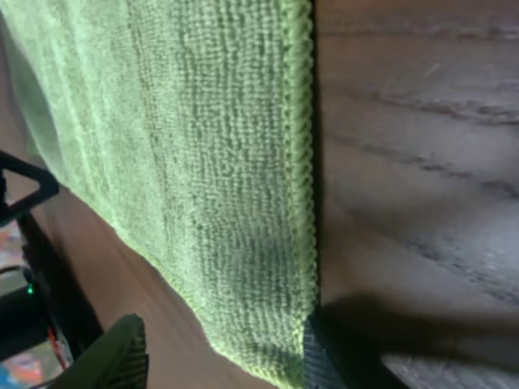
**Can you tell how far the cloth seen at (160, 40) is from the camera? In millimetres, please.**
106

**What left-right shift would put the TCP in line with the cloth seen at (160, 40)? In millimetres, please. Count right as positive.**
-15

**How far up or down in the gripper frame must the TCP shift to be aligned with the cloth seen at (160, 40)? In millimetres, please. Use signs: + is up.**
60

